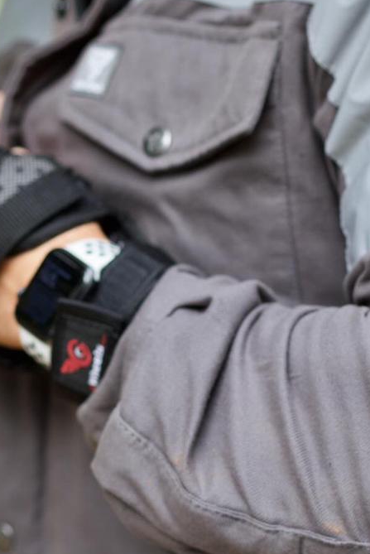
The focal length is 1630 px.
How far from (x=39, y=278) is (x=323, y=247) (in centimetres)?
25

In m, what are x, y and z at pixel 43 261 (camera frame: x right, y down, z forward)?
(-0.12, -0.01, 1.42)

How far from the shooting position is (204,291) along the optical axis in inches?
51.9

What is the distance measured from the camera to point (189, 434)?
49.5 inches

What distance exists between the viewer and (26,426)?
1595 millimetres

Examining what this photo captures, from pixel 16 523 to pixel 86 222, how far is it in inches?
13.5

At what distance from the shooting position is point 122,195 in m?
1.49

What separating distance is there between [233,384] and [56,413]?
1.19ft

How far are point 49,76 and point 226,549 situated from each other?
1.84ft

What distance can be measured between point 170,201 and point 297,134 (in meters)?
0.15

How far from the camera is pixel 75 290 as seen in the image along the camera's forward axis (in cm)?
139

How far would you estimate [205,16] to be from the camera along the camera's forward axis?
56.4 inches

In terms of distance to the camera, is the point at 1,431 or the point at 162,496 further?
the point at 1,431

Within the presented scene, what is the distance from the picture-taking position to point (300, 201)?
1.38 m

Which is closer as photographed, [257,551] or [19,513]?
[257,551]

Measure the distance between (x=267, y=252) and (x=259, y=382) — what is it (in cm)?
18

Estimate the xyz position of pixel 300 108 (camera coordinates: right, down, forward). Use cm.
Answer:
(10, -14, 136)

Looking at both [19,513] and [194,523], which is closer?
[194,523]

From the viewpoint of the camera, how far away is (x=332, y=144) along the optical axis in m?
1.30

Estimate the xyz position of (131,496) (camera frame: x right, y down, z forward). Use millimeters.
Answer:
(-43, 176, 1306)

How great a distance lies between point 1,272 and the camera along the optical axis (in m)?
1.46
